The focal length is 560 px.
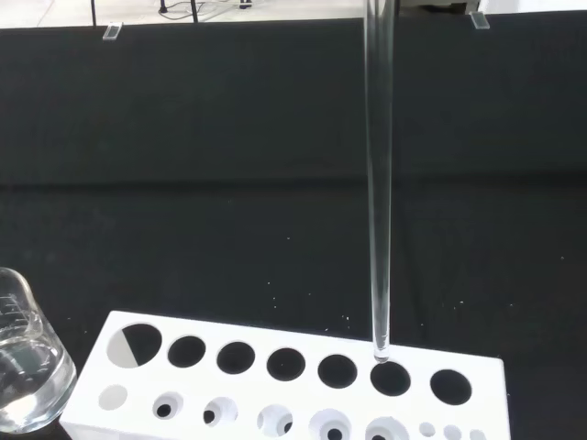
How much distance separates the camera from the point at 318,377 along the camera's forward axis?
307 millimetres

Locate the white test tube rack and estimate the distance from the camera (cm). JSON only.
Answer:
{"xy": [276, 376], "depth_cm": 32.0}

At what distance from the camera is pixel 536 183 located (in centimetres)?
54.2

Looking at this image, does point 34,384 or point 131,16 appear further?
point 131,16

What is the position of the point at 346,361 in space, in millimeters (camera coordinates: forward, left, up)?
(320, -29, -80)

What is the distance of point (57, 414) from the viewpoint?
1.274ft

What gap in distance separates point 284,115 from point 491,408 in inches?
16.40

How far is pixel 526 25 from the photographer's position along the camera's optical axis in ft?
2.49

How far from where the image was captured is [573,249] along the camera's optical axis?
48.4 cm

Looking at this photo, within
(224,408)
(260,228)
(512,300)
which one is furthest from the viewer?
(260,228)

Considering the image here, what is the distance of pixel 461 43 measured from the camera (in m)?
0.73

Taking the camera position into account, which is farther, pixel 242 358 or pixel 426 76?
pixel 426 76

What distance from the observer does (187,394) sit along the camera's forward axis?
299 millimetres

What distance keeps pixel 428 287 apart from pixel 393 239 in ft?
0.19

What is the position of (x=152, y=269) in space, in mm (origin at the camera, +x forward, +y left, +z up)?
(479, 122, -42)

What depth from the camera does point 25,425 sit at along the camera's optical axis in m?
0.38

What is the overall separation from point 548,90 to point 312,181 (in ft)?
1.03

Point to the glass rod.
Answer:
(378, 183)

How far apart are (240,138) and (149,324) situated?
30.8 cm
